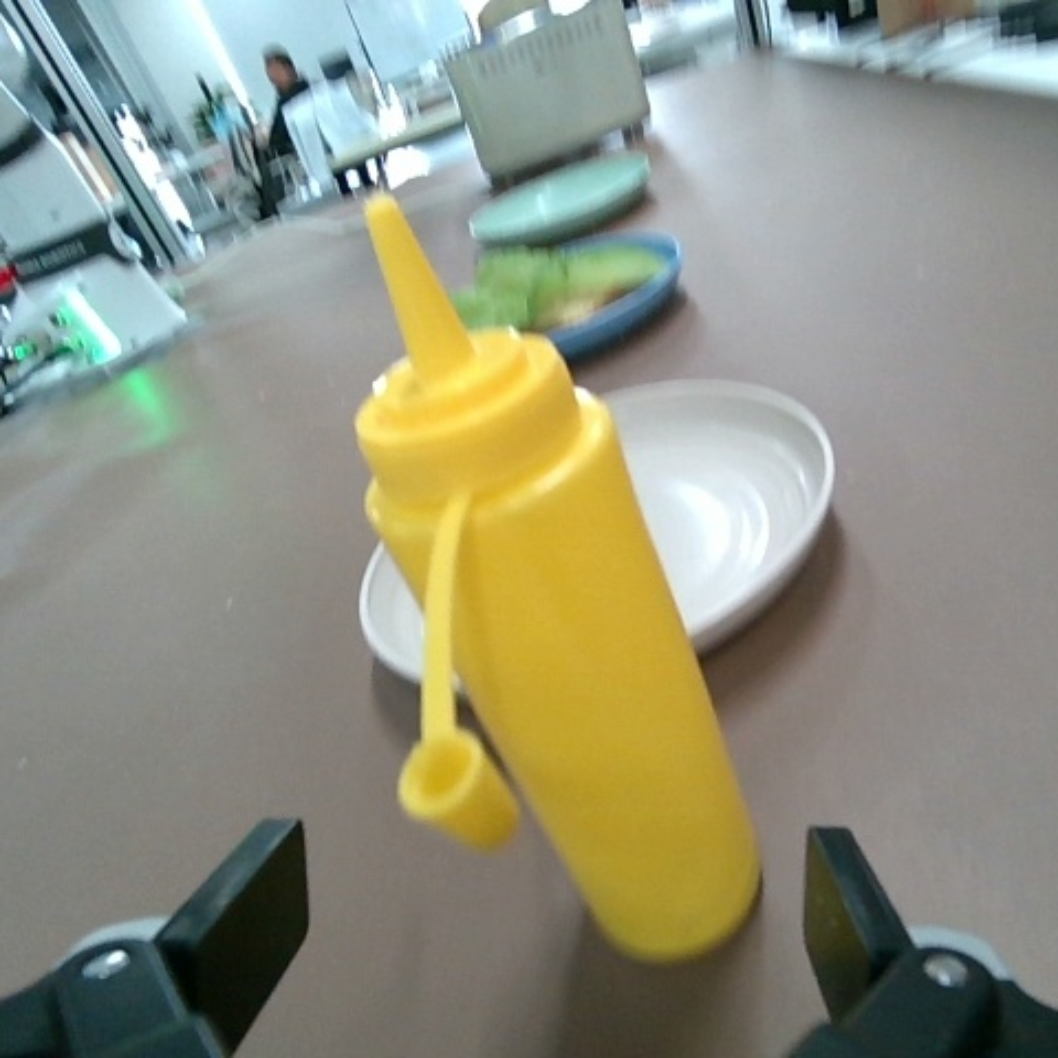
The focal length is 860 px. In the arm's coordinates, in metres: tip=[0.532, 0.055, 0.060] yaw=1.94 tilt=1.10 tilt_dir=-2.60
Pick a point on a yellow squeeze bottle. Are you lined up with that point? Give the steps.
Yellow squeeze bottle: pixel (560, 640)
Where the gripper would land, going straight down: (666, 999)
Gap right in the image ≈ 0.015 m, ignoring height (the point only appears left of the landing spot because of the viewpoint)
Gap up in the image ≈ 0.011 m
Image right, in the arm's axes = (cos(yaw), sin(yaw)) = (cos(1.94), sin(1.94)) = (-0.361, 0.933)
Image up, in the arm's axes = (-sin(yaw), cos(yaw)) = (-0.933, -0.361)
Move = gap right * image right + gap up * image up = 0.015 * (-0.361, 0.933) + 0.011 * (-0.933, -0.361) = (-0.016, 0.010) m
New position = tip + move = (0.532, 0.055) + (-0.016, 0.010) = (0.516, 0.065) m
Distance to move = sqrt((-0.016)^2 + 0.010^2) = 0.019 m
Lined up (within 0.02 m)? 0.019 < 0.02, so yes
